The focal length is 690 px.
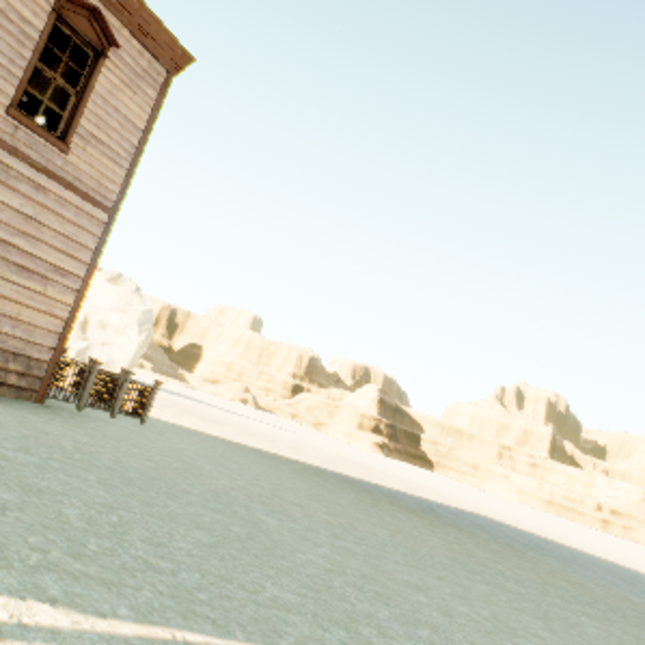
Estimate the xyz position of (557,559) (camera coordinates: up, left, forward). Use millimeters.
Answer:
(-5789, -5762, 16421)

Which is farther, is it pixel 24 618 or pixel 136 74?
pixel 136 74

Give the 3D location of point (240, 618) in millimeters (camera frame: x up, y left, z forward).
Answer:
(-1745, 470, 4072)

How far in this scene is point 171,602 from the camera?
3948 millimetres

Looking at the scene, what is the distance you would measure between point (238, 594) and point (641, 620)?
8.26 meters

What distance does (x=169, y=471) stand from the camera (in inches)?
368

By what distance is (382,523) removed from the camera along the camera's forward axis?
1170 cm

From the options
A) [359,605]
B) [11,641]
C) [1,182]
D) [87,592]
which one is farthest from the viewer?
[1,182]

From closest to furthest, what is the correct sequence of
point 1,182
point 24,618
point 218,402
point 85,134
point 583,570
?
point 24,618
point 1,182
point 85,134
point 583,570
point 218,402

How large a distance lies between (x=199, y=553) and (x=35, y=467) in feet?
7.25

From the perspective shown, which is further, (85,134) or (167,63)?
(167,63)

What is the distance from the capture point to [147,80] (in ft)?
42.6

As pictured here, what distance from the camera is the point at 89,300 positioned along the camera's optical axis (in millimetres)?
49357

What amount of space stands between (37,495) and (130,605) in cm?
219

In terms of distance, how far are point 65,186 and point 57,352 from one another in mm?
2939

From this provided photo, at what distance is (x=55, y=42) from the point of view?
11.4 meters

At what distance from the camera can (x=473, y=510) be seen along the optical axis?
2754 cm

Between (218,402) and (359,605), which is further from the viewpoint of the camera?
(218,402)

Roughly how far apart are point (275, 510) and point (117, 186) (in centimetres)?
706

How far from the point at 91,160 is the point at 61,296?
2432 mm

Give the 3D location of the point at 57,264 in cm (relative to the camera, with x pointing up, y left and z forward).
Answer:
(99, 452, 1216)

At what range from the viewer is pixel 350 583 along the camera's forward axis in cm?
602

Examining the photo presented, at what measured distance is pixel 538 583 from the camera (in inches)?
412
